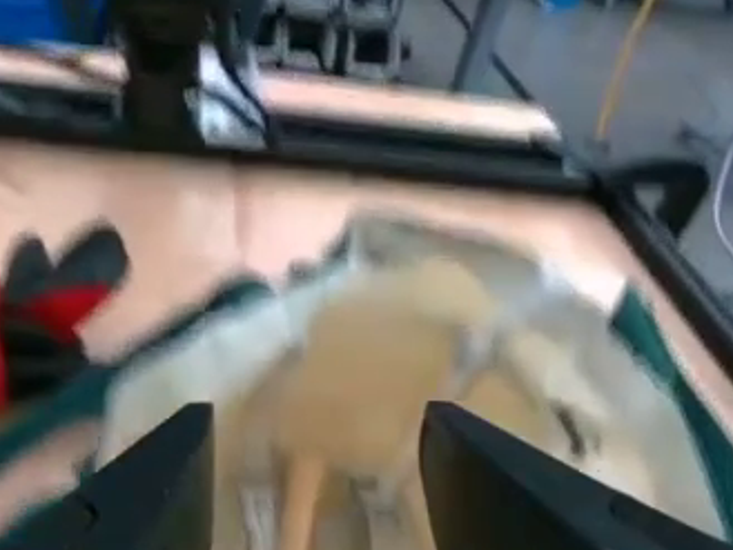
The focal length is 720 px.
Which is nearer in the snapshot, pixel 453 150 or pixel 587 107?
pixel 453 150

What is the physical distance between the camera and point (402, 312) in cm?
22.4

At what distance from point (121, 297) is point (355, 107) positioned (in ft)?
1.07

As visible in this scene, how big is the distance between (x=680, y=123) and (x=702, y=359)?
9.554 feet

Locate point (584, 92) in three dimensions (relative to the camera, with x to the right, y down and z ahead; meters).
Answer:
(0.874, -0.747, 3.194)

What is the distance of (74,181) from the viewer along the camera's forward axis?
1.558 feet

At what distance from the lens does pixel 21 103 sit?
1.634 ft

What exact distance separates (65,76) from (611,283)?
444 millimetres

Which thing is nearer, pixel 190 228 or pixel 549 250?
pixel 190 228

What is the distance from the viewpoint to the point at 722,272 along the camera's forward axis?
2350 millimetres

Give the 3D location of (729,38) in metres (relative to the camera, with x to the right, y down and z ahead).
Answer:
(1.928, -1.273, 4.343)

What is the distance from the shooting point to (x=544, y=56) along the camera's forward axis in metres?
3.45

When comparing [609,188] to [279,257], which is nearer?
[279,257]

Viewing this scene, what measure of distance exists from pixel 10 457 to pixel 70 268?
3.54 inches

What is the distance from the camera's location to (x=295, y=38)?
2.09 m

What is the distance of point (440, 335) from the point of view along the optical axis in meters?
0.23

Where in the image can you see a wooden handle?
[304, 548]

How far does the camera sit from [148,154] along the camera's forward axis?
0.53 metres
